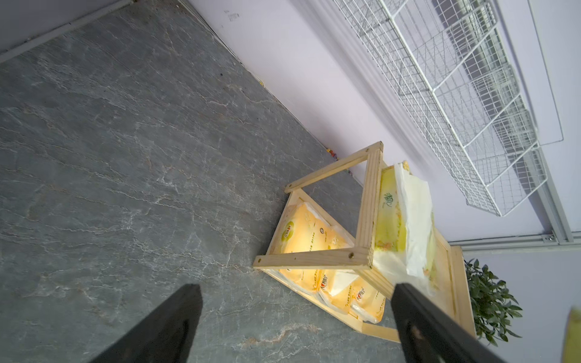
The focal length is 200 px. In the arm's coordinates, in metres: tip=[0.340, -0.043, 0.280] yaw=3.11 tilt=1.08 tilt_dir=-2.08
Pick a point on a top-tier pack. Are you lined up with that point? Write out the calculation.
Top-tier pack: at (388, 217)
Spot straight below the gripper: (166, 285)
Gap right in the image ≈ 0.150 m
Gap up in the image ≈ 0.064 m
Image right, in the arm's axes = (cos(yaw), sin(yaw)) = (cos(3.11), sin(3.11)) = (-1.000, 0.032)
Image up, in the arm's axes = (-sin(yaw), cos(yaw)) = (-0.032, -1.000)
Move = gap right · image right + gap up · image up = 0.150 · (-1.000, 0.032) + 0.064 · (-0.032, -1.000) = (-0.152, -0.059) m
New position = tip + move = (0.340, -0.043) + (-0.152, -0.059) = (0.188, -0.102) m
Length of the move = √((-0.152)² + (-0.059)²) = 0.163 m
Lined up (within 0.02 m)? 0.163 ≥ 0.02, so no
